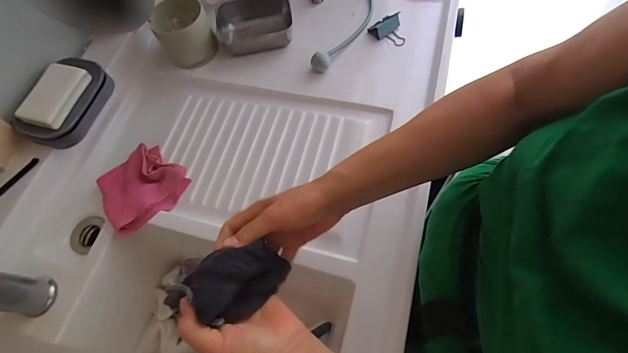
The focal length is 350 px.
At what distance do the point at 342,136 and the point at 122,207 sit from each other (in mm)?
358

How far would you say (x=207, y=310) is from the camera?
0.986 ft

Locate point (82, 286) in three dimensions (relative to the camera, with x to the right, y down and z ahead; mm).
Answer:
(-341, 162, 513)

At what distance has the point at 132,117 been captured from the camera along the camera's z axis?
67.2cm

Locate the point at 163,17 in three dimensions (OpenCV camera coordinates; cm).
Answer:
(-27.4, -28.8, 63.2)

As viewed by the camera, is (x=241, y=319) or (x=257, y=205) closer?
(x=241, y=319)

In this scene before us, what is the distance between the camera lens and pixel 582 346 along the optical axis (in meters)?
0.178

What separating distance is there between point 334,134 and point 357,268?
22.3 centimetres

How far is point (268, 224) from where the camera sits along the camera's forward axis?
354 mm

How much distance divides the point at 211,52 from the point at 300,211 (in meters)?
0.400

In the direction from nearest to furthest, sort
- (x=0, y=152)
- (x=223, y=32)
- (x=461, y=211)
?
(x=461, y=211) < (x=0, y=152) < (x=223, y=32)

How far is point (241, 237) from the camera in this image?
34.9cm

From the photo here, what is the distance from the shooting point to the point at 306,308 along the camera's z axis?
23.95 inches

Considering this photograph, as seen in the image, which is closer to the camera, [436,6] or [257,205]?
[257,205]

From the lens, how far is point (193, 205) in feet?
1.750

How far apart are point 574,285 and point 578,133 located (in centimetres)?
10.4

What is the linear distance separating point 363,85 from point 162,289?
531mm

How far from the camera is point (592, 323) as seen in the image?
0.177 meters

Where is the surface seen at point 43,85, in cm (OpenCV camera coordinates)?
(-41.3, -13.8, 53.1)

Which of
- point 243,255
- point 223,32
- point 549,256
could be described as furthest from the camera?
point 223,32

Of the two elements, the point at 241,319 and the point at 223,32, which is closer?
the point at 241,319

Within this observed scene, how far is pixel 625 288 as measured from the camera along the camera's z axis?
170mm

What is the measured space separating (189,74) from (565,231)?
609 millimetres
